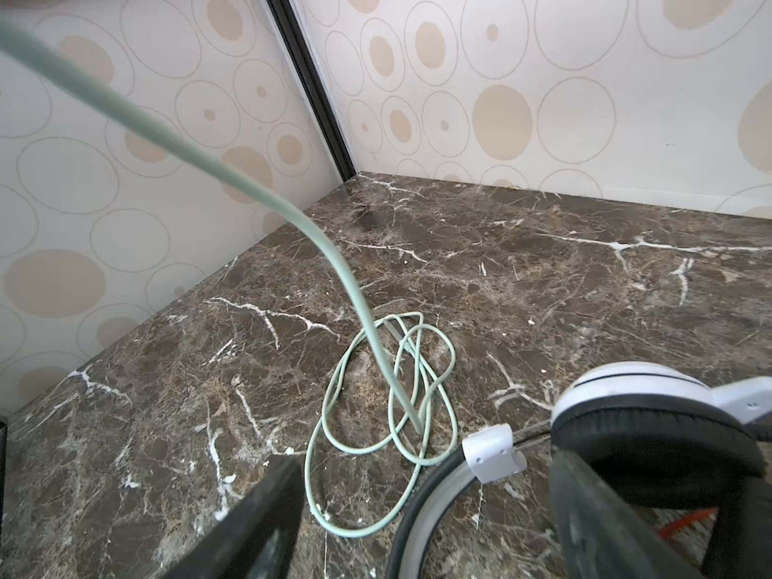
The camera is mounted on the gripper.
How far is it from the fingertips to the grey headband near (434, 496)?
14.6 centimetres

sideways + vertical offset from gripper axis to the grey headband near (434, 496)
0.6 centimetres to the right, then 12.7 centimetres down

